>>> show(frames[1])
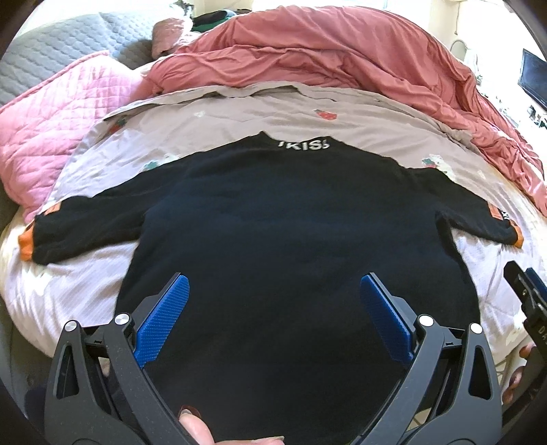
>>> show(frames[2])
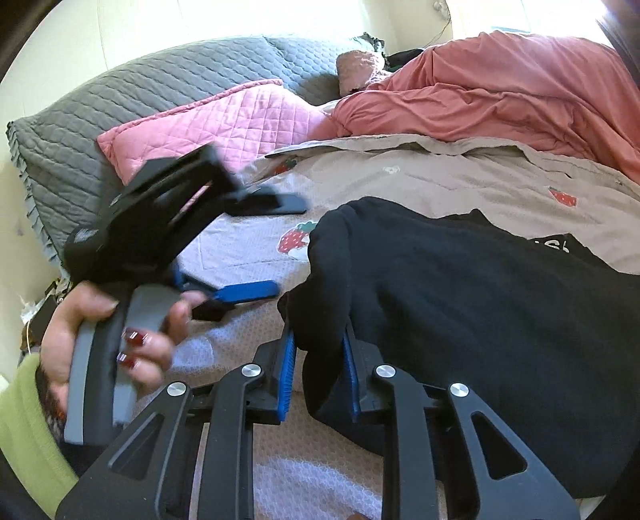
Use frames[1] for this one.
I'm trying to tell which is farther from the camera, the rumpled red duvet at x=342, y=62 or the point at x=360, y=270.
The rumpled red duvet at x=342, y=62
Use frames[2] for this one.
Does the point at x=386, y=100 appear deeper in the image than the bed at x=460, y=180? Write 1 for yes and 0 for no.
1
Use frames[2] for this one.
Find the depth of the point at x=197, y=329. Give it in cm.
About 21.3 cm
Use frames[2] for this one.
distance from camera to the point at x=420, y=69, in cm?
About 46.9 cm
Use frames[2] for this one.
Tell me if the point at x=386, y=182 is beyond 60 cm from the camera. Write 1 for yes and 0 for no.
0
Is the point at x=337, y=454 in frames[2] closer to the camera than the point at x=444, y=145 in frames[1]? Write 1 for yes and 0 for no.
1
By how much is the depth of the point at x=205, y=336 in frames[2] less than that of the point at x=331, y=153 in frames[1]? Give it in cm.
14.1 cm
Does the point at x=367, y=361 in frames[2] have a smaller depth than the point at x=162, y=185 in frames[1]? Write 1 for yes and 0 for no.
1
